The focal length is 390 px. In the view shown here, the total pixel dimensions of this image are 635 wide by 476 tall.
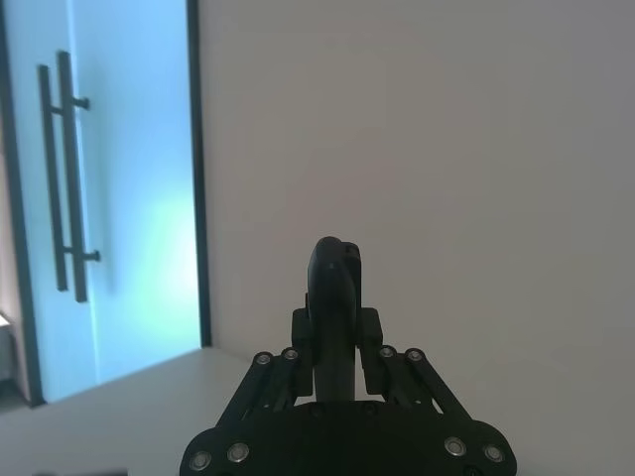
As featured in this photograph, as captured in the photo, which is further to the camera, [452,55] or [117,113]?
[117,113]

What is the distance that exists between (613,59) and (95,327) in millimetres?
2006

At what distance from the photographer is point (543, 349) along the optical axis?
46.9 centimetres

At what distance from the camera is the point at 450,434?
0.346 feet

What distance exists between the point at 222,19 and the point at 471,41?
22.63 inches

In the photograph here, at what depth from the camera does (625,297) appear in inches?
15.88

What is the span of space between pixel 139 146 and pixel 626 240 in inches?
50.81

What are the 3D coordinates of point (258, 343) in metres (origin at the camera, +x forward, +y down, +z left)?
(0.876, 0.237, 0.127)

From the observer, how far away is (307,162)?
714 millimetres

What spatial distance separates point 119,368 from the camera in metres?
1.627

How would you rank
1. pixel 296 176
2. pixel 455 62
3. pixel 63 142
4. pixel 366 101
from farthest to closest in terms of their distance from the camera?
pixel 63 142
pixel 296 176
pixel 366 101
pixel 455 62

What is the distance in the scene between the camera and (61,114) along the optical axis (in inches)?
66.81

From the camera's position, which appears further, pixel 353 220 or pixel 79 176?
pixel 79 176

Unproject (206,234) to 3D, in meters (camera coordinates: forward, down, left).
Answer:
(0.983, -0.010, 0.271)

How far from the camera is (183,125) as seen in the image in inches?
42.04

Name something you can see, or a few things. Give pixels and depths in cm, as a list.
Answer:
- dark handle (72,188): 170.1 cm

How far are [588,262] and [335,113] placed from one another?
1.390ft

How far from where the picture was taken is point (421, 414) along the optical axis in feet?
0.370
